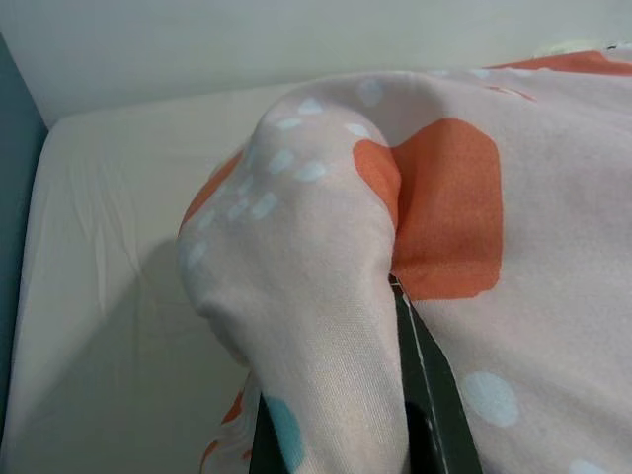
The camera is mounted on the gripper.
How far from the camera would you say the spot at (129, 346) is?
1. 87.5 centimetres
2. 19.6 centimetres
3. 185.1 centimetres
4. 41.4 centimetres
4.

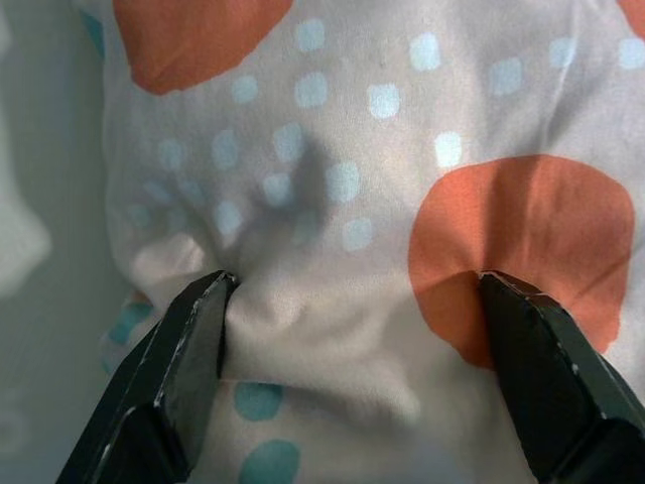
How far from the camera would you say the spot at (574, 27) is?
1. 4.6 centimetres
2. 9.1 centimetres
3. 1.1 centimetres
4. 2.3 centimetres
2.

